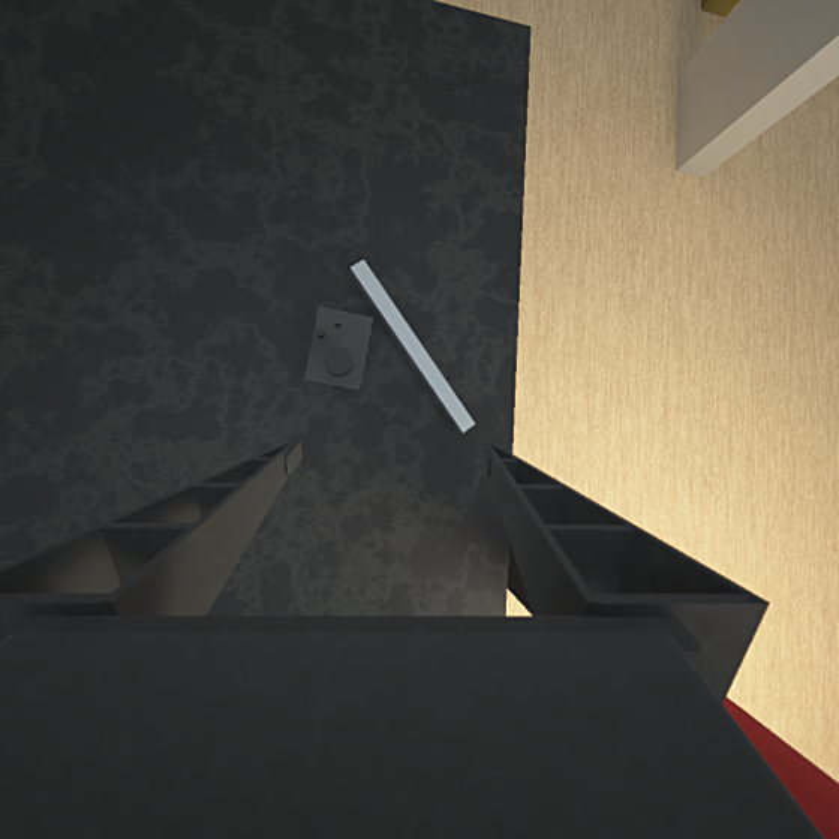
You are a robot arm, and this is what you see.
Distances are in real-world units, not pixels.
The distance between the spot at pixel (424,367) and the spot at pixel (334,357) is 105 millimeters.
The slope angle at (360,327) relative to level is 0 deg.
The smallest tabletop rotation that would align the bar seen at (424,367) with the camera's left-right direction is 55 deg.
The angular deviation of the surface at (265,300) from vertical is 90 deg.
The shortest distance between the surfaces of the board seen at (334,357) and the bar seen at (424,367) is 8 millimeters.
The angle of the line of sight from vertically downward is 10 deg.
